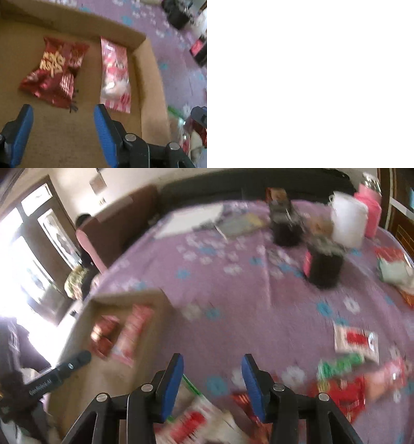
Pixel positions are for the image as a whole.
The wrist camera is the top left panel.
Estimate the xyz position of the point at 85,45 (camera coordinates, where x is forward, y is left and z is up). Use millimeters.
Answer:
(174, 20, 45)

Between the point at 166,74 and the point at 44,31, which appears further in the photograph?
the point at 166,74

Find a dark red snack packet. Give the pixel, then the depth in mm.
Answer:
(55, 71), 133 mm

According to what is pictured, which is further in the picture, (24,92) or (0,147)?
(24,92)

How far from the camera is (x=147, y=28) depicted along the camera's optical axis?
28.9cm

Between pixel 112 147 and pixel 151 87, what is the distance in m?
0.119

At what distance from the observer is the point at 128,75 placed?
6.99 inches

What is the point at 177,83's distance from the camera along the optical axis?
25.1 centimetres

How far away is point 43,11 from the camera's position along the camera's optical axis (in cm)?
15.4

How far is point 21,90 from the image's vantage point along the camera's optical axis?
0.128 m

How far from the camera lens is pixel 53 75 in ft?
0.435

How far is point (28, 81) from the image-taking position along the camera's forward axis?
0.416ft

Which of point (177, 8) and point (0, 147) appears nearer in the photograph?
point (0, 147)

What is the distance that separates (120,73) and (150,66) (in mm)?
48

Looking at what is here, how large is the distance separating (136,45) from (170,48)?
12.5 centimetres

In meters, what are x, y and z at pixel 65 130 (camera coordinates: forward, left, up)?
(0.133, 0.033, -0.043)

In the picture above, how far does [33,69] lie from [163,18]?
35.5cm

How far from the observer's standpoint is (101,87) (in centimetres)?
16.9
